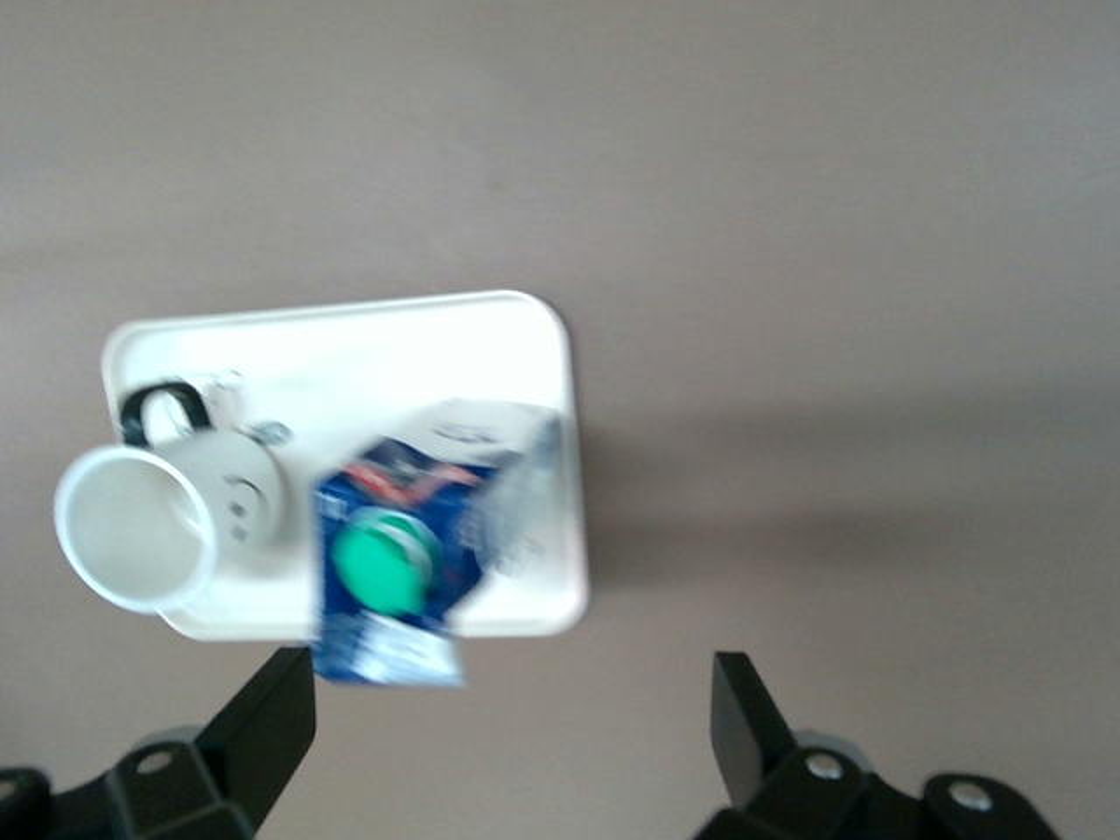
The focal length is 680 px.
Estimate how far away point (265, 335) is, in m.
0.441
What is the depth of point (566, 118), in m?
0.395
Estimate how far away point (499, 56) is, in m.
0.393
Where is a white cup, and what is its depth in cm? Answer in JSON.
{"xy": [149, 517], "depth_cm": 42.6}
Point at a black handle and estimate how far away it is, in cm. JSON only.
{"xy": [188, 398], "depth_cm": 43.5}
